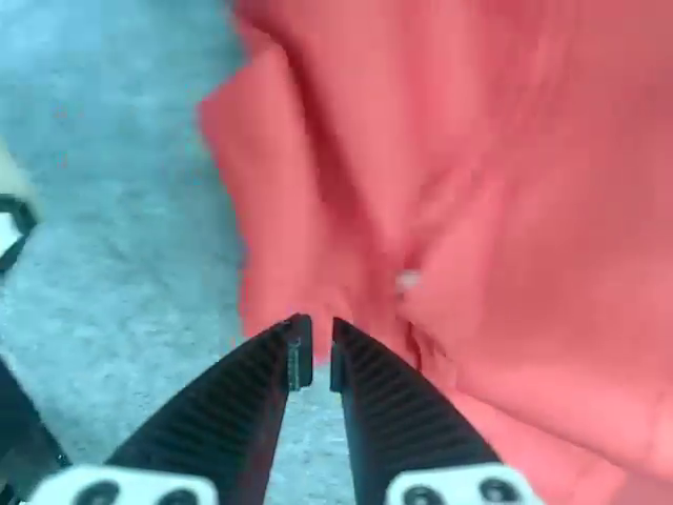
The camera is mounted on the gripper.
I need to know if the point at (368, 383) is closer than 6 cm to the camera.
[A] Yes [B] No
[B] No
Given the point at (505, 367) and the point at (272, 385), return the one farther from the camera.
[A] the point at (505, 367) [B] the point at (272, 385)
[A] the point at (505, 367)
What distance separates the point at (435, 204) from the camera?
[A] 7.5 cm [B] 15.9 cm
[B] 15.9 cm
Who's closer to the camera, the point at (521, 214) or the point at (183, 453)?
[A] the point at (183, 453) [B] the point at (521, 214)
[A] the point at (183, 453)
